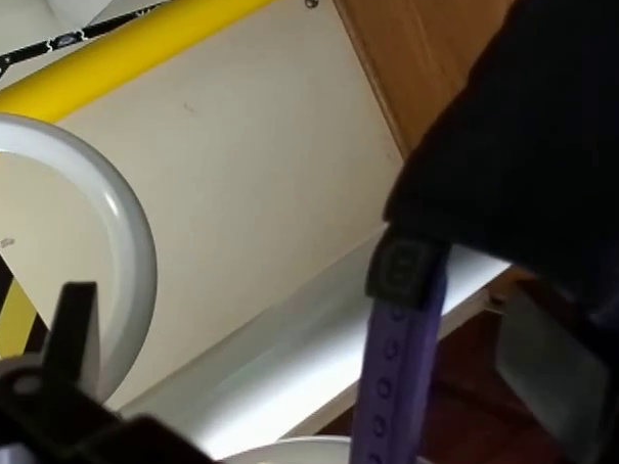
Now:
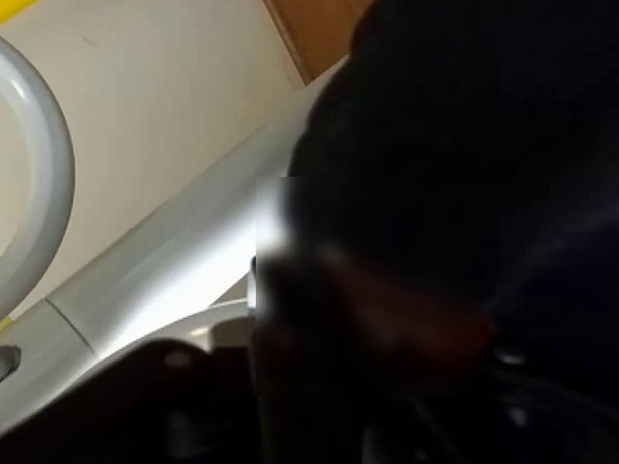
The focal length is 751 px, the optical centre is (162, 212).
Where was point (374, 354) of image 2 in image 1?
on the gripper
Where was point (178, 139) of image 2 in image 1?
[270, 210]
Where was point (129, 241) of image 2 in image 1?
[204, 365]
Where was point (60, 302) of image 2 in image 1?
hidden
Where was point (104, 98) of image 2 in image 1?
[199, 165]
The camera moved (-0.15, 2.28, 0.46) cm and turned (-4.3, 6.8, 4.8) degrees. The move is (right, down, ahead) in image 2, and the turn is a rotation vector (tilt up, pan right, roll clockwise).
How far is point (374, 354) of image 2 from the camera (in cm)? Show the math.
Match in image 1: it moves with the camera, so can't triangulate
Estimated depth ≈ 12.3 cm
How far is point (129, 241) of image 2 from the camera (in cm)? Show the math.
Match in image 1: (204, 365)
Lens distortion: small
With the camera's turn undone = (204, 365) rotated by (4.3, -6.8, -4.8) degrees = (125, 307)
Disparity in y = 307 - 241 = 66 px
Pixels from centre = 307 - 212 = 95 px
Depth = (focal length · move down - pixels from centre · move ahead) / disparity = (751 · 2.28 - 95 · 0.46) / 66 = (1712.28 - 43.7) / 66 = 1668.58 / 66 = 25.3 cm
